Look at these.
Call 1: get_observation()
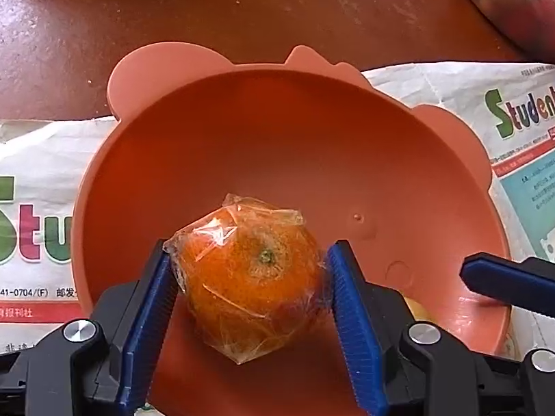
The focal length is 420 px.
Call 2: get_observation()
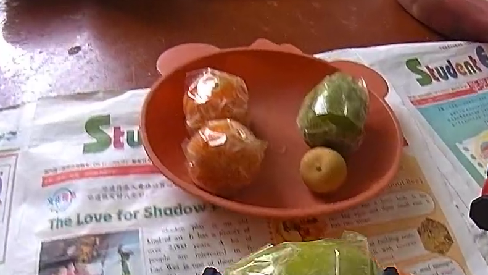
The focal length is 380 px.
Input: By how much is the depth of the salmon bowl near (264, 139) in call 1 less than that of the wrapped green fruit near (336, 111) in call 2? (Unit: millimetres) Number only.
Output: 46
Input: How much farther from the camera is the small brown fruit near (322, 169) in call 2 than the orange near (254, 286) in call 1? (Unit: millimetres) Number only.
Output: 108
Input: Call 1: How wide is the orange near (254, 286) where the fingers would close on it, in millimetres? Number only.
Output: 38
